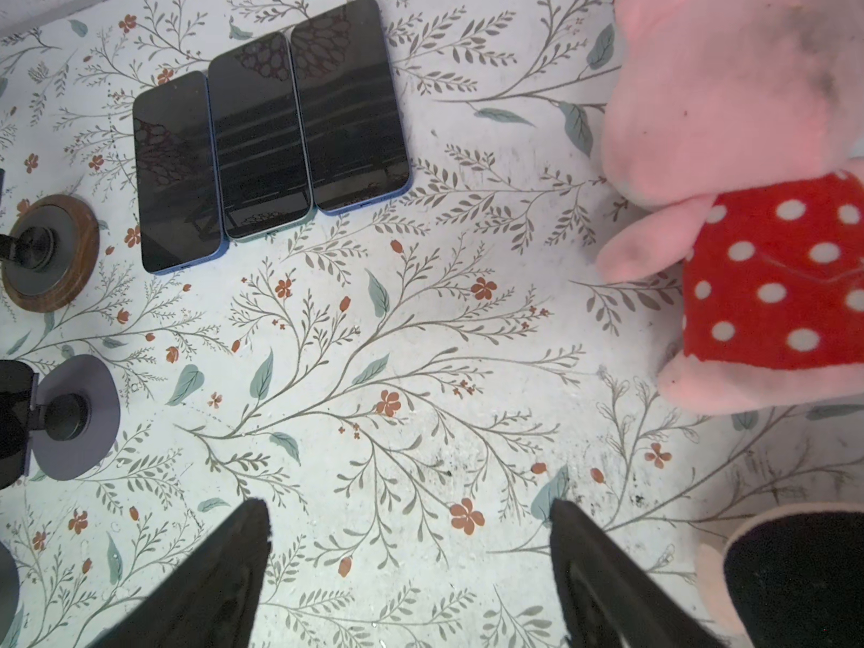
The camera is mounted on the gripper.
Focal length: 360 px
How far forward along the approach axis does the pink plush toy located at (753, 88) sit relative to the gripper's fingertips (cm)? ~9.7 centimetres
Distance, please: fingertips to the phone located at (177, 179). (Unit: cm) ~29.6 centimetres
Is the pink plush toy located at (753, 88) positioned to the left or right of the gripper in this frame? right
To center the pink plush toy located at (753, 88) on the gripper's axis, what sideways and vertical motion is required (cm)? 13.4 centimetres to the right, then 9.7 centimetres up
